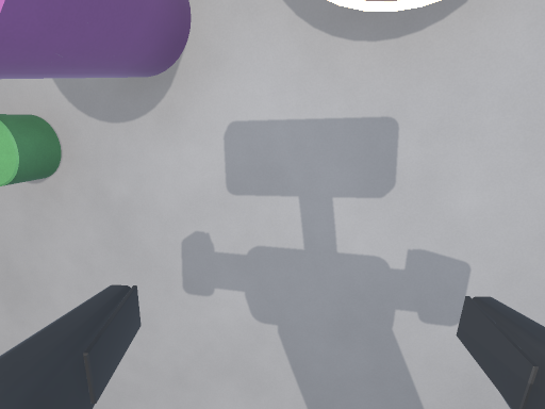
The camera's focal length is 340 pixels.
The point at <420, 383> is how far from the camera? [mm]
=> Maybe 169 millimeters.
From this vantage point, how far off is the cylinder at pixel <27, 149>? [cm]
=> Somewhere near 16.7 centimeters.
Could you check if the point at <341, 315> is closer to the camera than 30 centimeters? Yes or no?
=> yes
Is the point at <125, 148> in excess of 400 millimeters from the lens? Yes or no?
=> no
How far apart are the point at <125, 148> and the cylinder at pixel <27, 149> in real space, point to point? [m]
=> It's about 0.045 meters.
